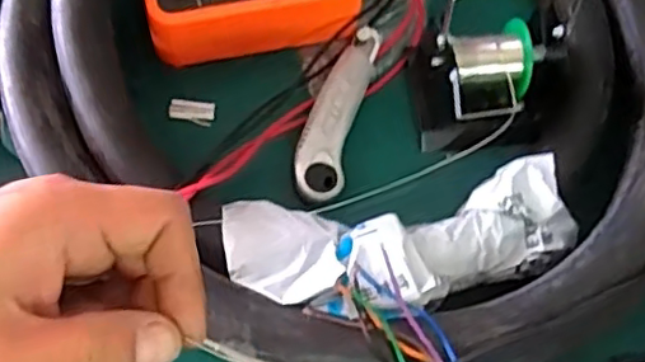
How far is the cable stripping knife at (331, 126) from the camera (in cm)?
55.6
